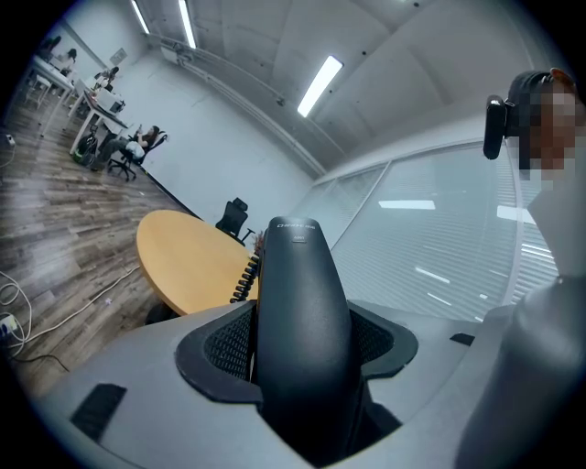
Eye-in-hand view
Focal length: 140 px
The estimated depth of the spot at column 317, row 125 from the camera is 217 cm.
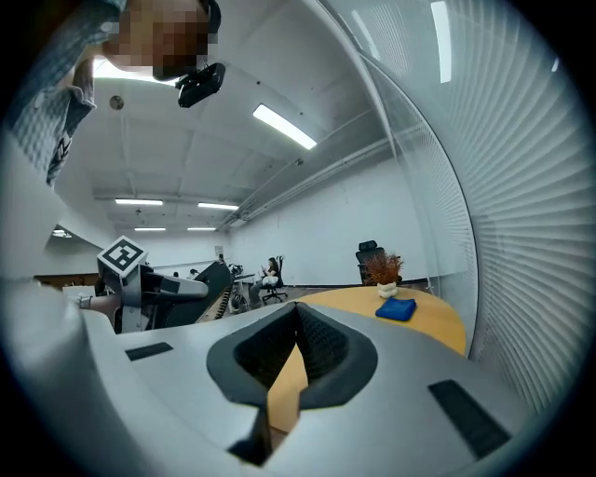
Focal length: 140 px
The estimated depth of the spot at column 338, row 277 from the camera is 323 cm.
